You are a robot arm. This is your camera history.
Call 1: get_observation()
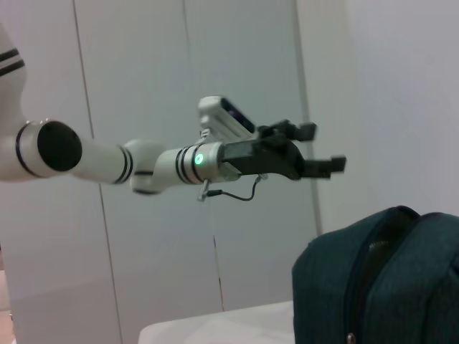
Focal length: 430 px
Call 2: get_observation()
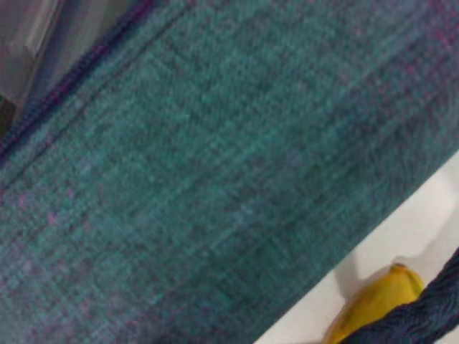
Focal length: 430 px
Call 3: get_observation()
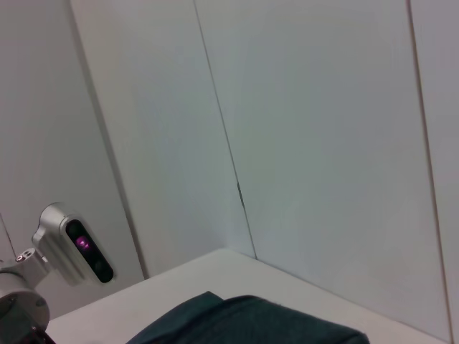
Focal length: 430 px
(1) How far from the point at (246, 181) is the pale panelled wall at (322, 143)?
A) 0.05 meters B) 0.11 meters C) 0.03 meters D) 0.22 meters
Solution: D
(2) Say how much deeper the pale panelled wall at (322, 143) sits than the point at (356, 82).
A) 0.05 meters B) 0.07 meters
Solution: B
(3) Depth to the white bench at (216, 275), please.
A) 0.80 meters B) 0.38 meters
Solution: A
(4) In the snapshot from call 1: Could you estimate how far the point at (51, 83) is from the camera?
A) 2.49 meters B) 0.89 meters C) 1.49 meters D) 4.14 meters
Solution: C
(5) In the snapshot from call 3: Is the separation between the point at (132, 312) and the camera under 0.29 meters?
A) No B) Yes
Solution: A
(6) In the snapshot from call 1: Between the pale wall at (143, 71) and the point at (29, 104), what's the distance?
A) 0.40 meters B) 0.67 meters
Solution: A
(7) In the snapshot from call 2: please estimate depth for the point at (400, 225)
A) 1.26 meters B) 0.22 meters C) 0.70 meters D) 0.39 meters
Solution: B
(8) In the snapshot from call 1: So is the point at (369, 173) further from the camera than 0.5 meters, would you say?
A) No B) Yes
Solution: B
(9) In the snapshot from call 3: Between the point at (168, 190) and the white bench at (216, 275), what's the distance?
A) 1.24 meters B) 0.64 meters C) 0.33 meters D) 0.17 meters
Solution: C
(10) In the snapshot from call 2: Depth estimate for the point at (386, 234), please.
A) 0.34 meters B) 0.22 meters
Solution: B
